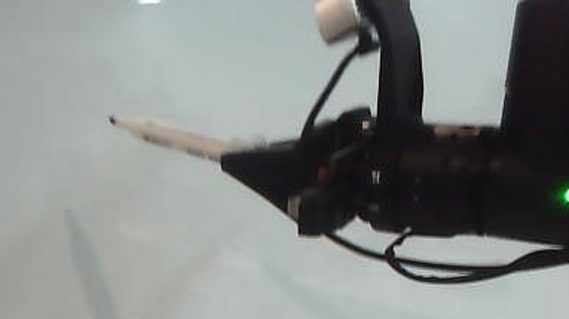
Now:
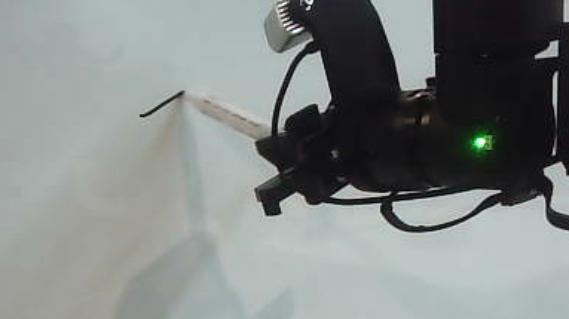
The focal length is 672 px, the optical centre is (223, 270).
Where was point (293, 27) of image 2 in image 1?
moved
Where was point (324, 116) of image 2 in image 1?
moved
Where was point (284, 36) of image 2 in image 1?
moved
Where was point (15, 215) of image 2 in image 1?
[51, 246]
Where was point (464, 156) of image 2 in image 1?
moved
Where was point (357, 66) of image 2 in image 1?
moved
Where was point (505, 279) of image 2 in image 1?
out of view
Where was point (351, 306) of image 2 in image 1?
out of view
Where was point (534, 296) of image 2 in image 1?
out of view
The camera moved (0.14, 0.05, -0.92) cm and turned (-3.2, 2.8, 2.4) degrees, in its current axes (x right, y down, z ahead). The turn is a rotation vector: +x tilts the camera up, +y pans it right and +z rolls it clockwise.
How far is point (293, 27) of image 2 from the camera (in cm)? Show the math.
Same point in image 1: it moved, so can't triangulate
Estimated depth ≈ 39.6 cm
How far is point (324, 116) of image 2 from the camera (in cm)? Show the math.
Same point in image 1: it moved, so can't triangulate
Estimated depth ≈ 42.2 cm
